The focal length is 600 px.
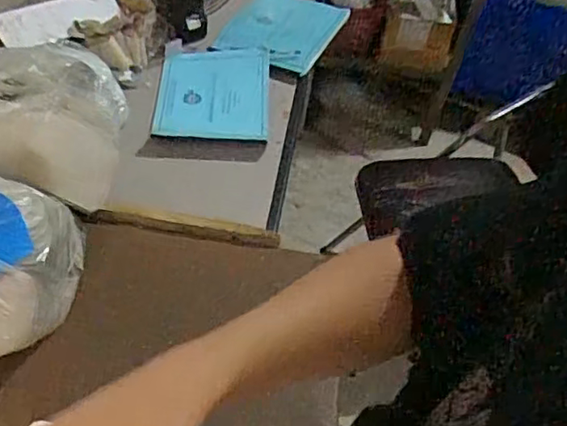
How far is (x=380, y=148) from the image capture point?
7.927 feet

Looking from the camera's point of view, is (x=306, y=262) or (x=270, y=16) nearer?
(x=306, y=262)

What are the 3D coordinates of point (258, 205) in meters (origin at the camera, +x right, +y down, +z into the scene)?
(-0.052, -0.013, 1.160)

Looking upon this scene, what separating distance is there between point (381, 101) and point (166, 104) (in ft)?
4.22

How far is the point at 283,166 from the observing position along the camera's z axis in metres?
1.13

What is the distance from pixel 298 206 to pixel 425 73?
63.2 cm

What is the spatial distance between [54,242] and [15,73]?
0.33m

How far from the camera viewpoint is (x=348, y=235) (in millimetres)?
1916

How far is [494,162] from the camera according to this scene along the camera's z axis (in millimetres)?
1800

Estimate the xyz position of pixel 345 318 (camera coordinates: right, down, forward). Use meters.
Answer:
(0.039, 0.071, 0.410)

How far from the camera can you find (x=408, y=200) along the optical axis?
1658 mm

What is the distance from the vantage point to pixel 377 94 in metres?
2.24

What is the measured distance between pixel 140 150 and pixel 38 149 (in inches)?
8.62

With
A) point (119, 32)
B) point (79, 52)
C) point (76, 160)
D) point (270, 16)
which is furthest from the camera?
point (270, 16)

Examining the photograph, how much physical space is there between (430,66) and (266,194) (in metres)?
1.29

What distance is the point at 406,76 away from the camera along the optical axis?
223.3cm

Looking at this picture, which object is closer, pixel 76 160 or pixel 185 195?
pixel 76 160

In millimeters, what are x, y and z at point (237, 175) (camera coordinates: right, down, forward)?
(-89, -68, 1120)

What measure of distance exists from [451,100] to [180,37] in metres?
1.32

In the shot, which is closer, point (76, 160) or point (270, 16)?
point (76, 160)

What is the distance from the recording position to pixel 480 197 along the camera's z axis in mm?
1807

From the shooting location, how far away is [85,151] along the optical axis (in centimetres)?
90.9

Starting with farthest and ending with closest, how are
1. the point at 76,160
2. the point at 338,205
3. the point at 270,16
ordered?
the point at 338,205 > the point at 270,16 > the point at 76,160
